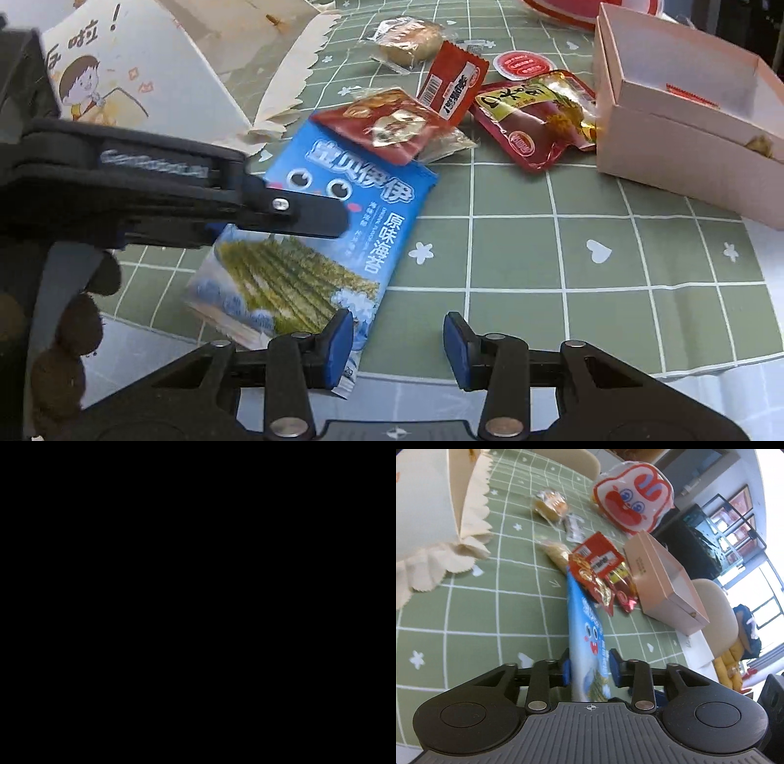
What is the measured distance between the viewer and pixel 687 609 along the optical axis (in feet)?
1.018

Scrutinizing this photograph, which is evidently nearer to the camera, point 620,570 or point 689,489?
point 620,570

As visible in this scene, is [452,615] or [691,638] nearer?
[452,615]

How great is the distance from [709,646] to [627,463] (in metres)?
0.757

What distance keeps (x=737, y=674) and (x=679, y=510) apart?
2.149m

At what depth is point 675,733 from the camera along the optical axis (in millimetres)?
44

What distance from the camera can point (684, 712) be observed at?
0.053 m

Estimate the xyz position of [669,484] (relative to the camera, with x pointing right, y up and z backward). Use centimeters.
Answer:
(21.7, 34.4, -37.6)

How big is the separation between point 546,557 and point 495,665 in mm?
161

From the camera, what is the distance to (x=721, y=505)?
1.747 meters

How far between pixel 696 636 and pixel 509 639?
17.79 inches

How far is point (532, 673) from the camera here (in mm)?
84

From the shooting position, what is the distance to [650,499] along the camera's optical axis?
1.332 ft

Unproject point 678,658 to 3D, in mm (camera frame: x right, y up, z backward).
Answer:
(174, -98, -321)

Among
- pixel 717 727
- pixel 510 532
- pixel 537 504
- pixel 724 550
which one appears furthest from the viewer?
pixel 724 550

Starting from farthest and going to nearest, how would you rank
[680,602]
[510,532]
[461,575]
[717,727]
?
[680,602] > [510,532] > [461,575] > [717,727]

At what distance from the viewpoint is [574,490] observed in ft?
1.504

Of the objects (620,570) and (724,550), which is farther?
(724,550)

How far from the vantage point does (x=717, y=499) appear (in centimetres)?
168.7

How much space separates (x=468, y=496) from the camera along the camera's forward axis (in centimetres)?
18.5

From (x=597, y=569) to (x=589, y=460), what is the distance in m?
0.883

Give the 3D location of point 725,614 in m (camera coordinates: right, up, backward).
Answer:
(0.614, -0.023, -0.662)

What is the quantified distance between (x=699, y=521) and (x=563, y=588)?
246.1 cm
